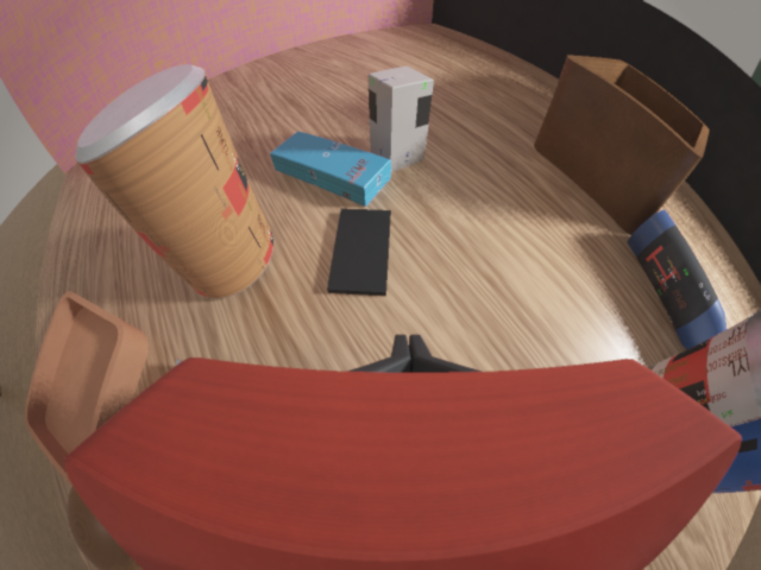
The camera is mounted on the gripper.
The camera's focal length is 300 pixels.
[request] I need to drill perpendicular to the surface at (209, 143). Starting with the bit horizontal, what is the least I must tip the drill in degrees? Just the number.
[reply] 0
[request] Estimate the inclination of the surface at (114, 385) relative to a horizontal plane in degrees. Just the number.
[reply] 89
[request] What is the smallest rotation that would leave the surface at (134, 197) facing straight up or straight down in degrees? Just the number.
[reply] 90
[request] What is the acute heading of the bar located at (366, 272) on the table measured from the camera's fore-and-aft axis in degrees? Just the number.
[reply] 4
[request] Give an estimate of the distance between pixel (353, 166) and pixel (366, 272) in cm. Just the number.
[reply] 8
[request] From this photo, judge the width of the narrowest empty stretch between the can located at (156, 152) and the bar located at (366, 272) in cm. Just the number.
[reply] 4
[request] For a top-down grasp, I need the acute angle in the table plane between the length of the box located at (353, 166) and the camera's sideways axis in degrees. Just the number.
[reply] 31
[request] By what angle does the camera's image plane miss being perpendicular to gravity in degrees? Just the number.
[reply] 28
